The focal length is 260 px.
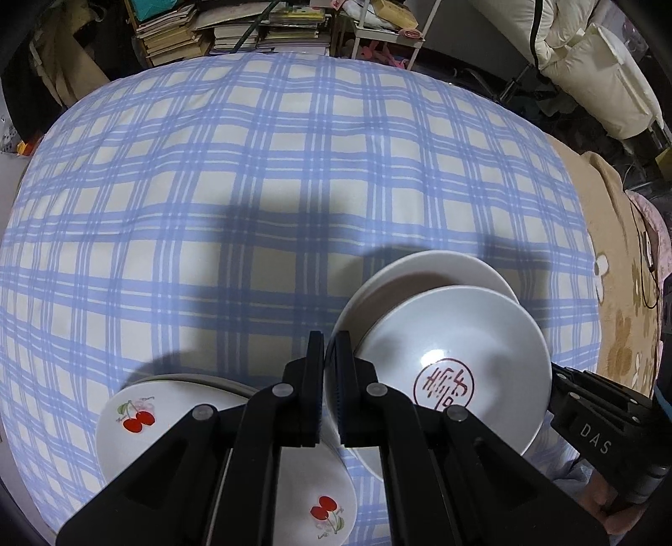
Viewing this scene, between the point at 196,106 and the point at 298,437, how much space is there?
0.27m

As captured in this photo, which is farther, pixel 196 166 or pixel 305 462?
pixel 196 166

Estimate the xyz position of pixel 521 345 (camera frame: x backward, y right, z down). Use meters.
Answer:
(-0.117, 0.109, 0.041)

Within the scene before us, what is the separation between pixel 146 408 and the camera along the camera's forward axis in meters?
0.12

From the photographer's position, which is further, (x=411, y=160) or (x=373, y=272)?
(x=411, y=160)

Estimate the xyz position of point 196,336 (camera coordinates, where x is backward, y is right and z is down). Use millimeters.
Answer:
(-150, -90, 41)

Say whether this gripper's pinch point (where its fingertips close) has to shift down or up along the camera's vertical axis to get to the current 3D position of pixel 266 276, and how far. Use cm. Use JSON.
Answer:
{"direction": "up", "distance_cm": 3.3}

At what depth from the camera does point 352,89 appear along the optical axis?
0.703 feet

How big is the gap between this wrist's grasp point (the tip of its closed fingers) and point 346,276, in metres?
0.05

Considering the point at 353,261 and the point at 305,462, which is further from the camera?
the point at 353,261

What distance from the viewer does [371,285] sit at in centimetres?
12.7

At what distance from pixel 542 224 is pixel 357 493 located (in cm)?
30.9

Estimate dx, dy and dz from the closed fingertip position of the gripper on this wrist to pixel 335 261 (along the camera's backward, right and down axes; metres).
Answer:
(-0.042, 0.002, -0.043)

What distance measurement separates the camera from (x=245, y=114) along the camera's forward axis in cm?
18.8

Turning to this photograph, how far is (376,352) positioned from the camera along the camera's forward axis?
0.13m

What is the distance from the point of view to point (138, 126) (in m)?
0.18

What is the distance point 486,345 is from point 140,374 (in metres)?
0.23

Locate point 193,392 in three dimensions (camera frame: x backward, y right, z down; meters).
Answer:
(-0.117, -0.076, 0.065)

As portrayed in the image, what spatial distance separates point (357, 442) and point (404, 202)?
0.17 m

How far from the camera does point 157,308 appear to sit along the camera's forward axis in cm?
14.7

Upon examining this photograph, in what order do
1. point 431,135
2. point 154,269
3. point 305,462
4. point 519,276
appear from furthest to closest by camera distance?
point 431,135, point 519,276, point 154,269, point 305,462

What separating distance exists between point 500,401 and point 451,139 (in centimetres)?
23.6

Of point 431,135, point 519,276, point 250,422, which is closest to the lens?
point 250,422

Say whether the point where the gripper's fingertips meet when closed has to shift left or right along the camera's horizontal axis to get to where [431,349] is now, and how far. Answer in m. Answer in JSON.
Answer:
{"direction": "right", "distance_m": 0.057}

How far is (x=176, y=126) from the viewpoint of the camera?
0.588 ft

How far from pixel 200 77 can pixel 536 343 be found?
37.9 cm

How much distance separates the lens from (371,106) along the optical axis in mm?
210
